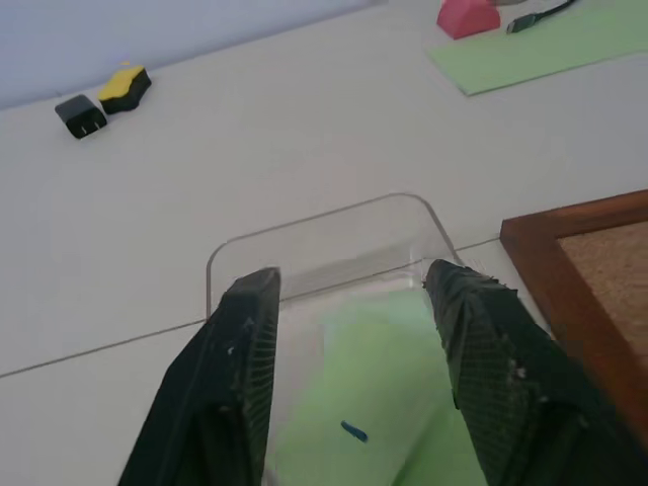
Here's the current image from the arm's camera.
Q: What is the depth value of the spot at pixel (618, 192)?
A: 23.5 centimetres.
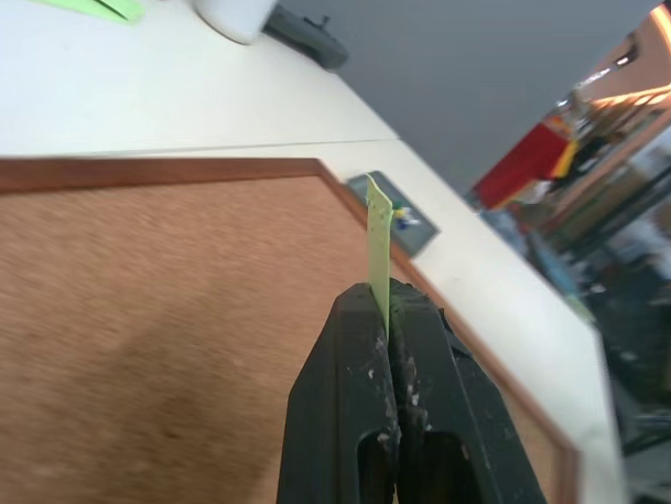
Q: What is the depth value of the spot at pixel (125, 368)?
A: 14.9 centimetres.
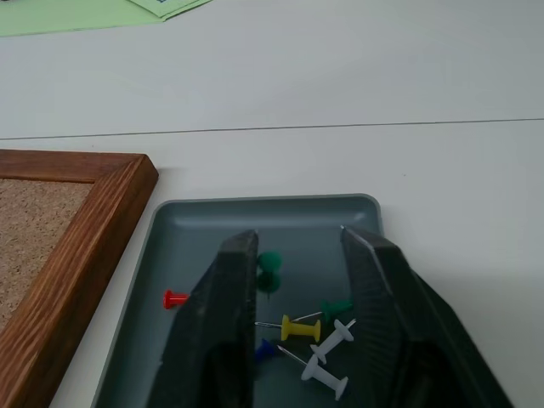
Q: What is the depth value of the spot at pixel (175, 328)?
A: 6.4 centimetres.
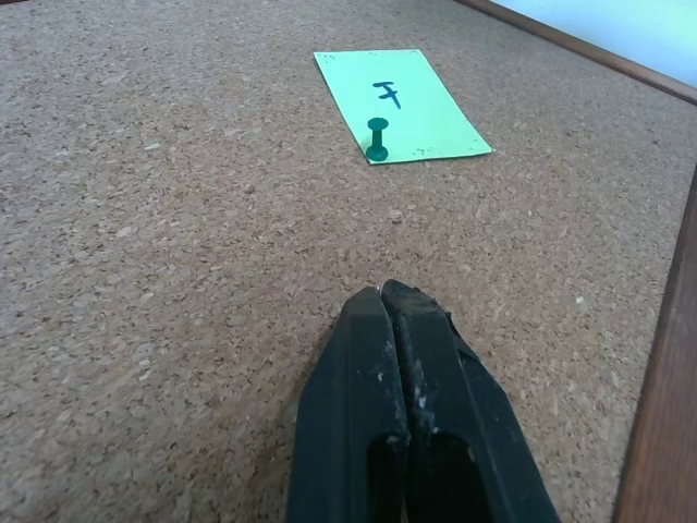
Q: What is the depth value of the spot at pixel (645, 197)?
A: 16.0 centimetres.
